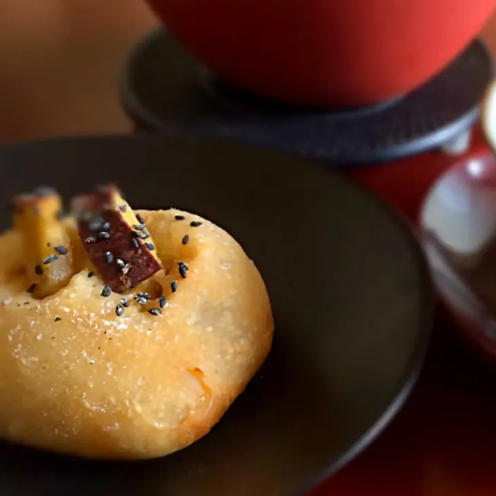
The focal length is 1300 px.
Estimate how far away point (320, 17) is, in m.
0.417
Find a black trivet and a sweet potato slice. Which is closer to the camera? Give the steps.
Black trivet: at (298, 129), depth ≈ 46.0 cm
Sweet potato slice: at (43, 241), depth ≈ 34.0 cm
Compare the depths: 34.0 < 46.0
Closer: sweet potato slice
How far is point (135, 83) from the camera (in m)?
0.482
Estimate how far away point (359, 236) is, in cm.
37.9
